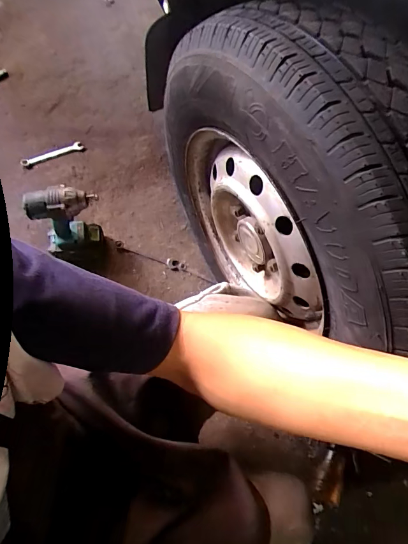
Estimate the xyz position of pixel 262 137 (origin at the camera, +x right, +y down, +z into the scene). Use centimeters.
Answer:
(6.0, -13.8, 36.8)

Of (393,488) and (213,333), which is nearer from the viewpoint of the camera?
(213,333)

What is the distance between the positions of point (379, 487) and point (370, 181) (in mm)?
843

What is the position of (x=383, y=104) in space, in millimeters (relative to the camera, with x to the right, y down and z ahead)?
(150, -140, 301)

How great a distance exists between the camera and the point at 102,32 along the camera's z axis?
1.272 meters

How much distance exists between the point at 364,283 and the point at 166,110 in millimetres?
430

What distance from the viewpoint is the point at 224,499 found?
51.6 cm

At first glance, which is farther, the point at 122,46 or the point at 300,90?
the point at 122,46

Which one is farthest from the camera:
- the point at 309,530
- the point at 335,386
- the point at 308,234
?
the point at 309,530

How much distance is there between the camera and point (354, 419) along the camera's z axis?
0.668ft

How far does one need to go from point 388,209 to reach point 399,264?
5.0cm

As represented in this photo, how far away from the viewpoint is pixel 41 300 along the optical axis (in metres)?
0.244

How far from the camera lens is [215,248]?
79.8 cm

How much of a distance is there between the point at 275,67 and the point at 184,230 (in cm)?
72.9

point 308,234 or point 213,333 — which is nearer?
point 213,333

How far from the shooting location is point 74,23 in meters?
1.274

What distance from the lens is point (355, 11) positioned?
0.341 metres

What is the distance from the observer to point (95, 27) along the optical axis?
1276 millimetres

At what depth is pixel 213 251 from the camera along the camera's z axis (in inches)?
31.57

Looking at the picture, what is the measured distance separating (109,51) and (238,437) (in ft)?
4.353

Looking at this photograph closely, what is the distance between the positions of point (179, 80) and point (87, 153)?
704 mm

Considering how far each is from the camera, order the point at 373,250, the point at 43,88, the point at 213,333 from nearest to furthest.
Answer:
the point at 213,333
the point at 373,250
the point at 43,88

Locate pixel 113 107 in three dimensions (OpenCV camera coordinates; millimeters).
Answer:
(-312, -567, 1240)
